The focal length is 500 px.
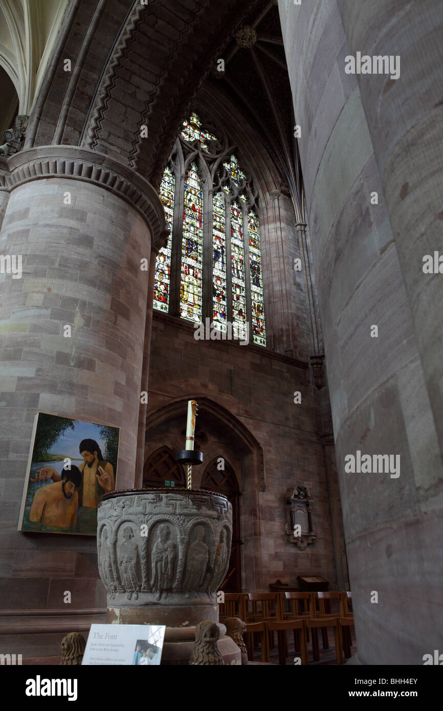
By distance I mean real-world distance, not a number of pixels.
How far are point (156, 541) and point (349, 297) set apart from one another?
7.09 feet

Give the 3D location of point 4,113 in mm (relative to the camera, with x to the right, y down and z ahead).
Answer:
(-4813, -5370, 11023)

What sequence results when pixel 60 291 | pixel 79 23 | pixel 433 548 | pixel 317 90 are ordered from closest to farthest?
pixel 433 548
pixel 317 90
pixel 60 291
pixel 79 23

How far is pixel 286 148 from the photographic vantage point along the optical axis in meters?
15.9

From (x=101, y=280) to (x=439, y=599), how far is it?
6.05 meters

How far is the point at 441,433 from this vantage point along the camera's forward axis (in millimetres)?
1002

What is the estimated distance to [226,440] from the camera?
11.4 metres

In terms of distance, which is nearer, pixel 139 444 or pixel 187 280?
pixel 139 444

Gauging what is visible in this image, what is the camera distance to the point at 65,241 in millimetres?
6426

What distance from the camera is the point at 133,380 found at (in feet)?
21.9

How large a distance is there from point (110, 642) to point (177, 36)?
336 inches

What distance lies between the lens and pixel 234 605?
6387mm

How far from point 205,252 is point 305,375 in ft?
13.8

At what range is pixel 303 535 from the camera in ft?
37.0

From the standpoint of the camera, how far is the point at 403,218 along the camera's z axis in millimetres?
1194

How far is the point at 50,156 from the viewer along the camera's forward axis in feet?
22.5

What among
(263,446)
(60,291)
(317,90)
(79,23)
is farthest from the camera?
(263,446)

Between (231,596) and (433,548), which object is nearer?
(433,548)

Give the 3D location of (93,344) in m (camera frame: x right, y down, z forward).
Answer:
(-1.58, -0.14, 6.13)

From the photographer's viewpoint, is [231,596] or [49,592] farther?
[231,596]

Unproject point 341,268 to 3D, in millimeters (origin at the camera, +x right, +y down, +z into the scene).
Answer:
(390, -284, 1614)

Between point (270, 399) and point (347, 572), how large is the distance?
4593 mm

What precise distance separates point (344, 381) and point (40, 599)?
4.57m
